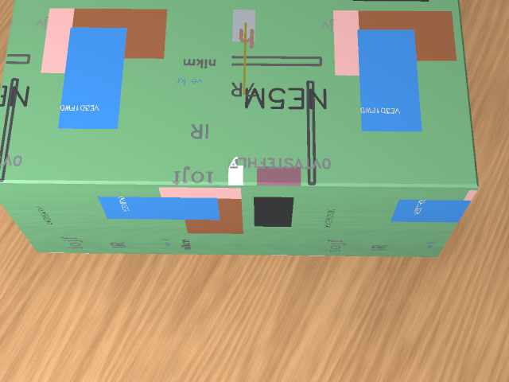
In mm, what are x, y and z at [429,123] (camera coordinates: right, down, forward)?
(57, -22, 271)

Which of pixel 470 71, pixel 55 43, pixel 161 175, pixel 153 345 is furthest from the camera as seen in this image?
pixel 470 71

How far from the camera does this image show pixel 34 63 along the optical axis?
28.1 cm

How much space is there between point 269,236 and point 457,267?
77 mm

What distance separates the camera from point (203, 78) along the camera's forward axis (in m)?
0.278

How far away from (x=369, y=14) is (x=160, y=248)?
0.387 feet

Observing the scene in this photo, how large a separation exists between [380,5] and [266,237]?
0.093 metres

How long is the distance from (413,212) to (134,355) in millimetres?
117

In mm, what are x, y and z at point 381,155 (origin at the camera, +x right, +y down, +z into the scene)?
(41, -11, 266)

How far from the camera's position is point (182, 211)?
0.284 m

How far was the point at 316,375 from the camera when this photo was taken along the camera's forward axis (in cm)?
30.6

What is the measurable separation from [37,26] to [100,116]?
0.043 metres

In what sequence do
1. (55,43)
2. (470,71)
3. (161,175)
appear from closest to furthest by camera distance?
1. (161,175)
2. (55,43)
3. (470,71)

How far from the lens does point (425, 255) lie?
1.055ft

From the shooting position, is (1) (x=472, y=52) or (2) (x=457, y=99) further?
(1) (x=472, y=52)

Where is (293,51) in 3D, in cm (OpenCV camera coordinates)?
(1.4, -4.8, 28.2)

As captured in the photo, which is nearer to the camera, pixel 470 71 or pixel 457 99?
pixel 457 99

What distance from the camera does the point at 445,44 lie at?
0.929 ft

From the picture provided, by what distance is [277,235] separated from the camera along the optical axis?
0.997 ft

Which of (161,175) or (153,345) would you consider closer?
(161,175)

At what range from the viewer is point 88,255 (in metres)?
0.326

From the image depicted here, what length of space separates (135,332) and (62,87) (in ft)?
0.320

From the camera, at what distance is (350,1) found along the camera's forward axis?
0.290m
